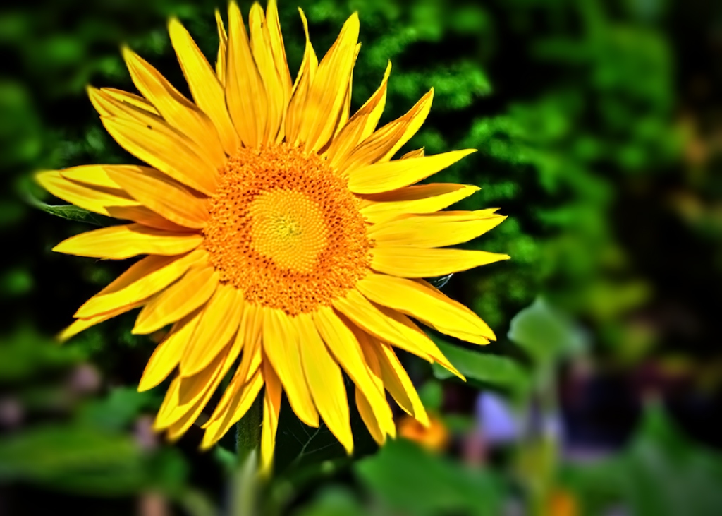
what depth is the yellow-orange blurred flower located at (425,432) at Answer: It's about 63.1 centimeters away.
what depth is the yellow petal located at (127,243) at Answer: It's about 38.9 centimeters away.
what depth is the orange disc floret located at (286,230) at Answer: It's about 43.2 centimeters away.
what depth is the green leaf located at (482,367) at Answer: It's about 50.3 centimeters away.
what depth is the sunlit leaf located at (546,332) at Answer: It's about 76.8 centimeters away.
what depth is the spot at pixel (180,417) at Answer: It's about 39.1 centimeters away.
